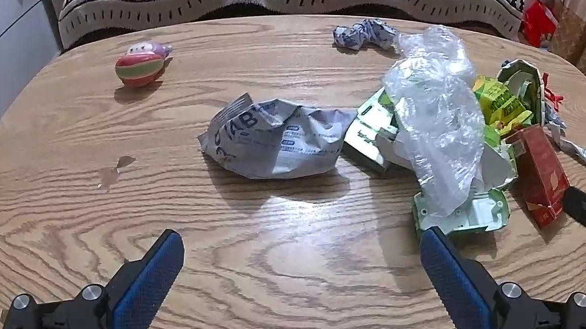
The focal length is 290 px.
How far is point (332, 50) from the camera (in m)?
0.36
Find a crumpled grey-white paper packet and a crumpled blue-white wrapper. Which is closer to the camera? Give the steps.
Crumpled grey-white paper packet: pixel (279, 141), depth ≈ 21.1 cm
Crumpled blue-white wrapper: pixel (364, 32), depth ≈ 35.9 cm
Comparison: 21.1 < 35.9
Answer: crumpled grey-white paper packet
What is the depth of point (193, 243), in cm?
19.0
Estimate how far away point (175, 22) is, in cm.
72.5
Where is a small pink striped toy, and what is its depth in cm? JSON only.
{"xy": [141, 67], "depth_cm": 28.1}
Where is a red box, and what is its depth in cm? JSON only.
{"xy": [542, 174], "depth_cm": 19.3}
